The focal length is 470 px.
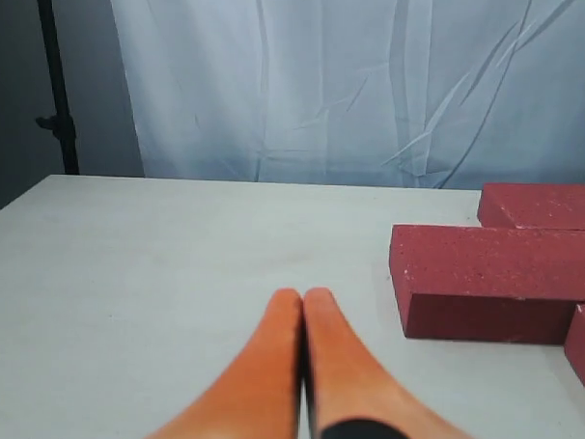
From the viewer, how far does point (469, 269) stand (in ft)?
1.39

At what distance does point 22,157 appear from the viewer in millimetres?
794

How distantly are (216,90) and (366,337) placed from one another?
1.445ft

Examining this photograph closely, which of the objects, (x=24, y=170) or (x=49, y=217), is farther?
(x=24, y=170)

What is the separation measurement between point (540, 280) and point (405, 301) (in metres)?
0.12

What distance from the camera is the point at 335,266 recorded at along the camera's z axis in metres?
0.51

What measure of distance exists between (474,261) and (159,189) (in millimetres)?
438

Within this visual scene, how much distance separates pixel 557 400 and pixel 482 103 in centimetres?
43.4

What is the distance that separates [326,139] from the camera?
713mm

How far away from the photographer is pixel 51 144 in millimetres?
778

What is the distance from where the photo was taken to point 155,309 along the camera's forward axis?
444 mm

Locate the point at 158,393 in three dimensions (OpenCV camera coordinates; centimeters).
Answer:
(-9.8, 12.8, 36.0)

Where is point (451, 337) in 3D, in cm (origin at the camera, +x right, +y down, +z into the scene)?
(13.6, 10.0, 41.2)

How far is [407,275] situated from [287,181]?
1.223 ft

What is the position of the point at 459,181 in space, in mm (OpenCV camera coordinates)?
(255, -58, 726)

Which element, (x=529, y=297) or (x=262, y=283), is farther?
(x=262, y=283)

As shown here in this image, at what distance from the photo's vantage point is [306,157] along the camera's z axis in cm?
73.1

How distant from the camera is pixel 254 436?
0.06 metres

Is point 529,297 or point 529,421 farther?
point 529,297

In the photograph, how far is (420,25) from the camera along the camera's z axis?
621 millimetres

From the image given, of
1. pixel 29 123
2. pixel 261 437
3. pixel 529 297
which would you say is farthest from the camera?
pixel 29 123

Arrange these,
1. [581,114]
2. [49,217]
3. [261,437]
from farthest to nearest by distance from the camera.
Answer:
[581,114] > [49,217] > [261,437]
